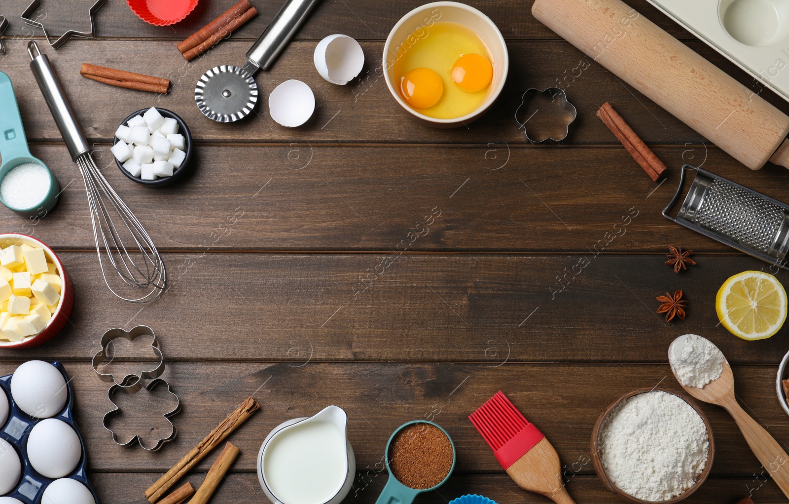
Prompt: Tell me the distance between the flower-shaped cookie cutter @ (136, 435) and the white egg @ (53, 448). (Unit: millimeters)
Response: 60

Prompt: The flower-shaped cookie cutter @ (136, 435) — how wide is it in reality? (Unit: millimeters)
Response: 63

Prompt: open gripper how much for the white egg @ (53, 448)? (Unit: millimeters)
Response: 42

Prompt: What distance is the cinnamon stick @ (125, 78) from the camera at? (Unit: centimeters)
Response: 57.6

